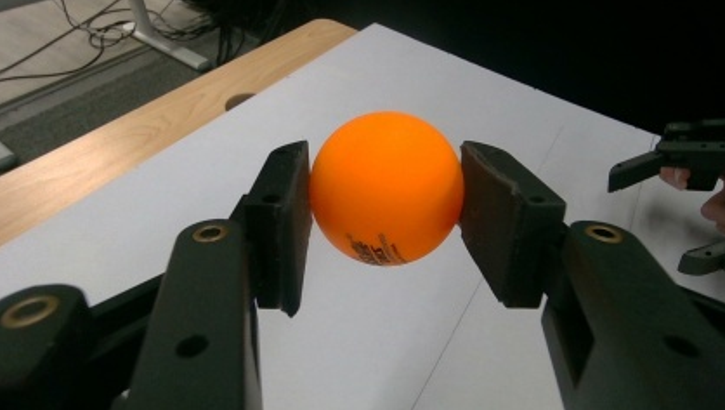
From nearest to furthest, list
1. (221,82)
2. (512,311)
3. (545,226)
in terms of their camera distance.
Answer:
(545,226) < (512,311) < (221,82)

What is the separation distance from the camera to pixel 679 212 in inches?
14.43

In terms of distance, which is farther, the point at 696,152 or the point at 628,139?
the point at 628,139

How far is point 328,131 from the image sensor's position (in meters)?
0.40

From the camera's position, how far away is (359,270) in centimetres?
28.9

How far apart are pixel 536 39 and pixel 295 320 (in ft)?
3.42

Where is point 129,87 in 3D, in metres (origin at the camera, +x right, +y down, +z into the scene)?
(-0.967, -0.485, 1.545)

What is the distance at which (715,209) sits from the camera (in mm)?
310

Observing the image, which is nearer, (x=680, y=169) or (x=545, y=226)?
(x=545, y=226)

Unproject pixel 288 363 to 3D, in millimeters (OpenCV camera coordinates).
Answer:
(-47, 101, 238)

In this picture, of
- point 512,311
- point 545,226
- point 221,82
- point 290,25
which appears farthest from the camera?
point 290,25

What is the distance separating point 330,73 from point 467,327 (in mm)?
341

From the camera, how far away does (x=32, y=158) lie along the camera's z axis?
4.043 feet

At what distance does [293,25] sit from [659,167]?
1.50 m

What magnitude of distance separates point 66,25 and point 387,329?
235.4cm

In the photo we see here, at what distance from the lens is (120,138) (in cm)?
39.1

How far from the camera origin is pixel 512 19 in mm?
1033

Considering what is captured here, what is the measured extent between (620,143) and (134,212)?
0.51 metres

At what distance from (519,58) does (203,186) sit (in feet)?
3.32

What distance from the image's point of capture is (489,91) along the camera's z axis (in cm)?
47.9

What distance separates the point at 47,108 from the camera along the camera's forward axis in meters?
1.41

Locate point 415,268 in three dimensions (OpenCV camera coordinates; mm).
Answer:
(41, 50, 295)

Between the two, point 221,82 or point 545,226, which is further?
point 221,82
